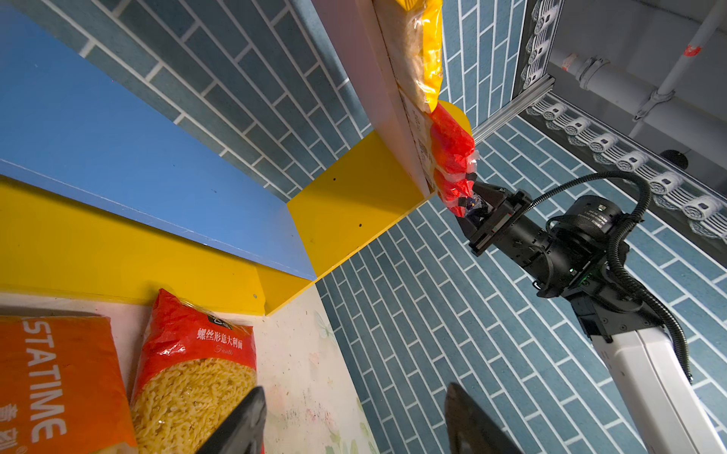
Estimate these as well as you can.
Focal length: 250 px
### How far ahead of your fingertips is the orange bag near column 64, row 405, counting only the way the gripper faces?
~59 mm

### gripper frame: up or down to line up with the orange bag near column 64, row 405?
down

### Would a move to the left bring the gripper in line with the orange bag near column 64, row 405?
yes

